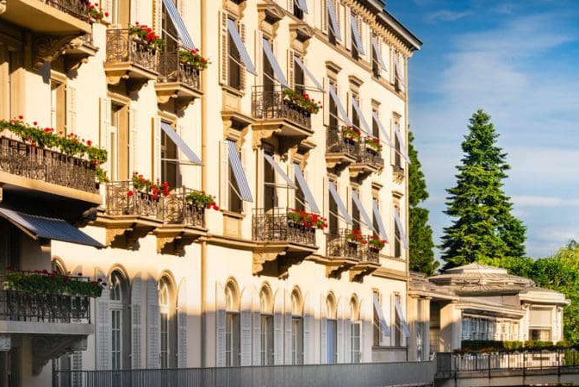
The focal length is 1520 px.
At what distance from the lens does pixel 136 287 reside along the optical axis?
35.7m

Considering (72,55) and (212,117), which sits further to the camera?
(212,117)

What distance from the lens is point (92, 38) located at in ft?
110

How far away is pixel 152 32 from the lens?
1399 inches

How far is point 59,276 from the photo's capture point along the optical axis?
27397 millimetres

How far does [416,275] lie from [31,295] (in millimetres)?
49977

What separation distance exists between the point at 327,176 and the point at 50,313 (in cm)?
2582

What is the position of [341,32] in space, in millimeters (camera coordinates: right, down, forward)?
(1881, -5809, 54804)

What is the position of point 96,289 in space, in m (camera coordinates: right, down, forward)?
(-3.60, 1.78, 28.19)

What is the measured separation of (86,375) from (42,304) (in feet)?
18.5

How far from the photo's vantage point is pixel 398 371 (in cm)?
5564

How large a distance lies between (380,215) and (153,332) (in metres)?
22.6

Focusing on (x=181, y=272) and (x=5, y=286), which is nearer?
(x=5, y=286)

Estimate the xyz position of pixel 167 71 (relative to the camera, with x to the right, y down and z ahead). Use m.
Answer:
(-2.95, -2.94, 36.80)

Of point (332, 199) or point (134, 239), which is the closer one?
point (134, 239)

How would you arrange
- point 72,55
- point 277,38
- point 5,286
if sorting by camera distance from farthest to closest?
point 277,38, point 72,55, point 5,286

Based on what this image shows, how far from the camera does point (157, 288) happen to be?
36756mm

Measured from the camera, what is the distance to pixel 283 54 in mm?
47388

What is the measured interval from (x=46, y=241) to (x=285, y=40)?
64.7 ft

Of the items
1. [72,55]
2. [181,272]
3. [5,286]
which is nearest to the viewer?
[5,286]

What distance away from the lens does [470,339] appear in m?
78.0

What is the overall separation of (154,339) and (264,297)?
30.0 feet

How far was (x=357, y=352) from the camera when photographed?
182ft
